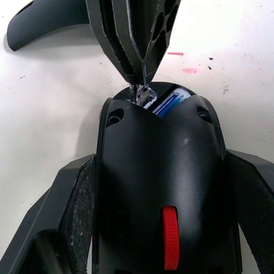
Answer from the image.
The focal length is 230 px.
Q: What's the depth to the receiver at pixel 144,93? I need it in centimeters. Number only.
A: 10.6
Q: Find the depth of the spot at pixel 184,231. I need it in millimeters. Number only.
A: 76
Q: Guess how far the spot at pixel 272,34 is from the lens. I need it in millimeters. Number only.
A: 168
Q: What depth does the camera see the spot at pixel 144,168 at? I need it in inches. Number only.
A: 3.4
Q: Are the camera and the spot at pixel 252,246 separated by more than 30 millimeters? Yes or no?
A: Yes
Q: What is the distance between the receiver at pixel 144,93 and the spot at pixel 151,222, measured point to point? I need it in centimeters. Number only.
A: 5.8
